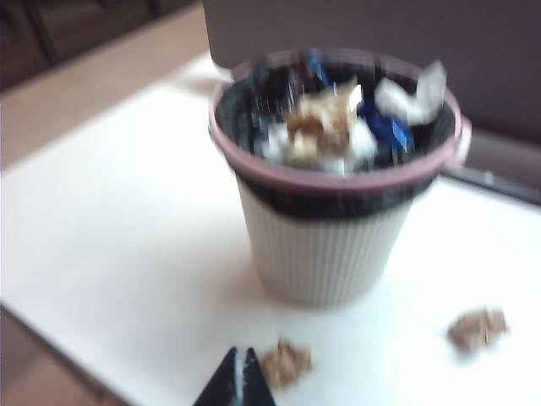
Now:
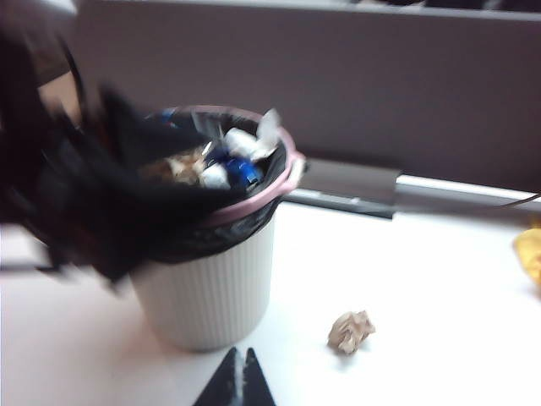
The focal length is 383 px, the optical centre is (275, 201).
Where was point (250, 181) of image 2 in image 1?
[403, 148]
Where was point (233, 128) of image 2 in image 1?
[385, 81]
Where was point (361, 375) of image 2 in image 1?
[481, 377]
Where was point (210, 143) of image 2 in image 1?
[361, 97]
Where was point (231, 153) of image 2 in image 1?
[382, 112]
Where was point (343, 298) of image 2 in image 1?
[469, 287]
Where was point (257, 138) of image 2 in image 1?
[415, 97]
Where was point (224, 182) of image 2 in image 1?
[371, 145]
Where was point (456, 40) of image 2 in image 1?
out of view
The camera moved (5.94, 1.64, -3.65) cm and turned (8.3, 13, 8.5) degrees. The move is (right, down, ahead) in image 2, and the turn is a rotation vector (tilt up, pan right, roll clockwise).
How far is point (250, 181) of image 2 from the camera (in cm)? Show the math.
Match in image 1: (403, 148)
Lens distortion: small
Corrected for the turn = (403, 148) rotated by (-8.3, -13, -8.5) degrees = (306, 194)
Disparity in x = 306 - 250 = 56 px
Pixels from centre = 306 - 275 = 31 px
Depth = (focal length * move right - pixels from centre * move ahead) / disparity = (383 * 5.94 - 31 * (-3.65)) / 56 = (2275.02 - (-113.15)) / 56 = 2388.17 / 56 = 42.6 cm
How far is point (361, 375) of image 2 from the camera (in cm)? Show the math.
Match in image 1: (481, 377)
Lens distortion: small
Corrected for the turn = (481, 377) rotated by (-8.3, -13, -8.5) degrees = (416, 401)
Disparity in x = 416 - 361 = 55 px
Pixels from centre = 416 - 275 = 141 px
Depth = (focal length * move right - pixels from centre * move ahead) / disparity = (383 * 5.94 - 141 * (-3.65)) / 55 = (2275.02 - (-514.65)) / 55 = 2789.67 / 55 = 50.7 cm
